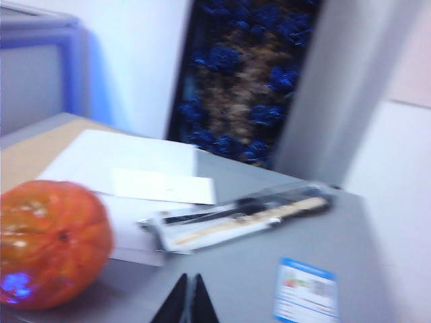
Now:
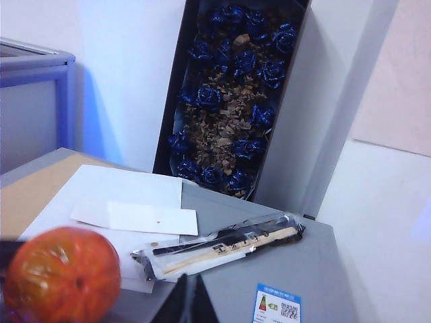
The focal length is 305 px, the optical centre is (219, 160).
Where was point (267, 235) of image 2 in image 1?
[291, 204]
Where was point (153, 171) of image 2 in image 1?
[163, 138]
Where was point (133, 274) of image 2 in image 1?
[140, 245]
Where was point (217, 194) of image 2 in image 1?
[234, 162]
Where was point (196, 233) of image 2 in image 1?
[211, 202]
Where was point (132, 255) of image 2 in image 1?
[139, 224]
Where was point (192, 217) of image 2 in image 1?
[206, 185]
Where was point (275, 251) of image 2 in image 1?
[301, 222]
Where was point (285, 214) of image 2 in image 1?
[311, 184]
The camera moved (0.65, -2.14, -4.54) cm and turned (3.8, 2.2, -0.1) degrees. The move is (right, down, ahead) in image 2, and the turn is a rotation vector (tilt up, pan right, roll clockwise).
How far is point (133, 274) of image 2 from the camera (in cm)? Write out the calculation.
Same point in image 1: (140, 245)
Lens distortion: small
Without the rotation = (140, 245) rotated by (-3.8, -2.2, 0.1) degrees = (125, 268)
Disparity in x = 125 - 133 = -8 px, too small to triangulate
Depth by eye ~ 29.1 cm
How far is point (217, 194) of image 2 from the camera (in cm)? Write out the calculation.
Same point in image 1: (234, 162)
Lens distortion: small
Without the rotation = (234, 162) rotated by (-3.8, -2.2, 0.1) degrees = (222, 182)
Disparity in y = 182 - 194 = -12 px
Pixels from centre = 182 - 160 = 22 px
Depth = (focal length * move down - pixels from centre * move ahead) / disparity = (305 * (-2.14) - 22 * (-4.54)) / (-12) = (-652.7 - (-99.88)) / (-12) = -552.82 / (-12) = 46.1 cm
